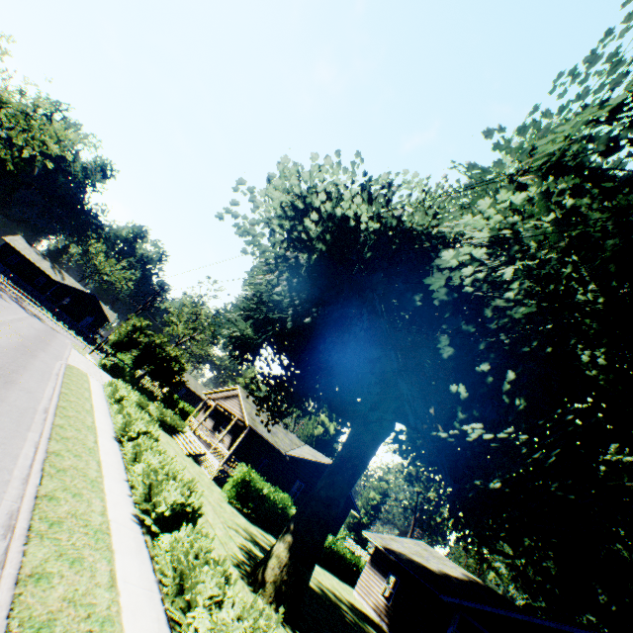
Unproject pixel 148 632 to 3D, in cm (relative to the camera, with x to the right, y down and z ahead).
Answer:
(-307, 578, 579)

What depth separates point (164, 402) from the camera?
40.2 metres

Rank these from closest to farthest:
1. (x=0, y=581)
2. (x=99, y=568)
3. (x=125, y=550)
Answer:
1. (x=0, y=581)
2. (x=99, y=568)
3. (x=125, y=550)

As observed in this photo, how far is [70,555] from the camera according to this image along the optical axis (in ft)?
20.1

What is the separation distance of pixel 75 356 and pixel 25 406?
2146 centimetres

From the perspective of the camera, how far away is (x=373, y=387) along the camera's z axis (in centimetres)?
1057

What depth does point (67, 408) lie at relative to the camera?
547 inches

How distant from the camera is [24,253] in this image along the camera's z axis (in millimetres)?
55188

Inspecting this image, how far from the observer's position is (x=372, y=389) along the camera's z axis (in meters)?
10.6

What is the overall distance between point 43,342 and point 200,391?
168 feet

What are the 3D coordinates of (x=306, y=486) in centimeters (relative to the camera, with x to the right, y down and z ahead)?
(-92, 1499, 2797)

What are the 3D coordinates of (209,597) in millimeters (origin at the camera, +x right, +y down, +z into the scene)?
(-2372, 6220, 6996)

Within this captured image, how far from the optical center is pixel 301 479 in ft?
90.6

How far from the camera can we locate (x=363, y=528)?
2491 inches

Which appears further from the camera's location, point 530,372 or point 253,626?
point 530,372

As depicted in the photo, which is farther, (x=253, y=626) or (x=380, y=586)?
(x=380, y=586)

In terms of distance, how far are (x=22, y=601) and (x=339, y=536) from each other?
6240cm

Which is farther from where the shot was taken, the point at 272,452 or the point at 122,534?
the point at 272,452

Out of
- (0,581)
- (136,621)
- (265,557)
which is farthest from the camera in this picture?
(265,557)

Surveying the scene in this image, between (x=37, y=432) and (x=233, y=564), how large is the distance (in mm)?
8247

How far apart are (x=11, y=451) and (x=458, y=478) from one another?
38.9ft

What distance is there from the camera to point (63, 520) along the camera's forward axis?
6902 mm

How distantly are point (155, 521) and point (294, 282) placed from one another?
855 cm
